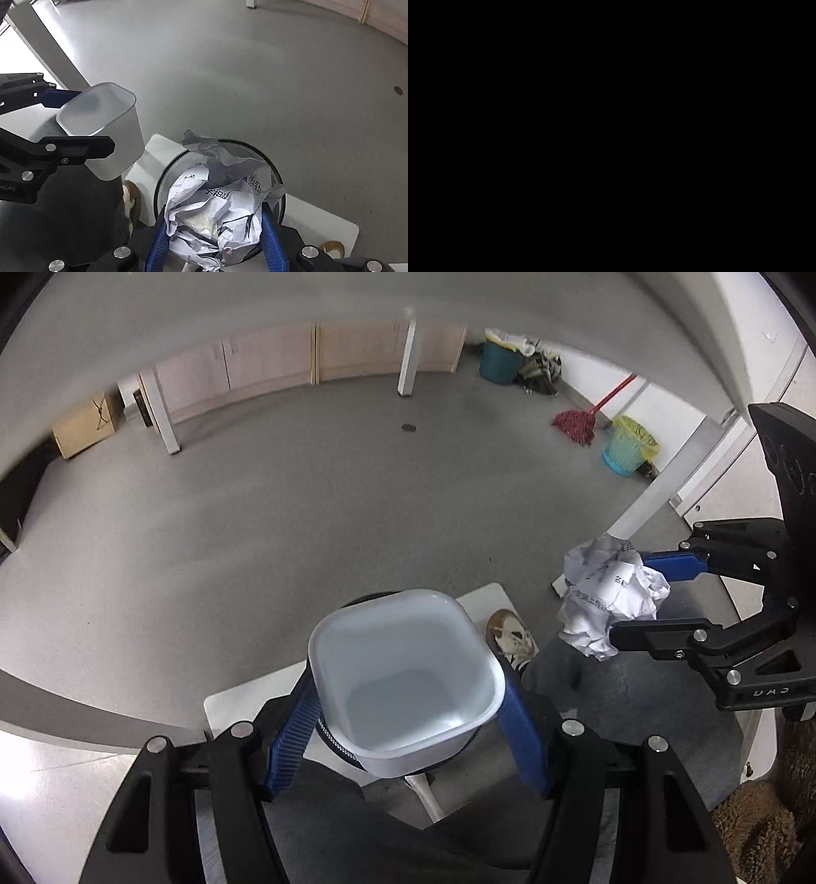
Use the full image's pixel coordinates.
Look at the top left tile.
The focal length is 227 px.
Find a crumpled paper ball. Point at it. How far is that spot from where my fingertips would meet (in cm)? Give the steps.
Where the fingertips would meet: pixel (215, 215), depth ≈ 12.9 cm
Crumpled paper ball: pixel (218, 205), depth ≈ 10.2 cm
Forward = object depth - fingertip depth = 10.2 - 12.9 = -2.7 cm
Right of the fingertips ≈ 0.1 cm
Down from the fingertips ≈ -1.3 cm
Straight-line distance = √(forward² + right² + down²) = √((-2.7)² + 0.1² + (-1.3)²) = 3.0 cm
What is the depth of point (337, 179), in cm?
68.9
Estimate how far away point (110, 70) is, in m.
1.093
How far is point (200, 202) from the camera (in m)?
0.102
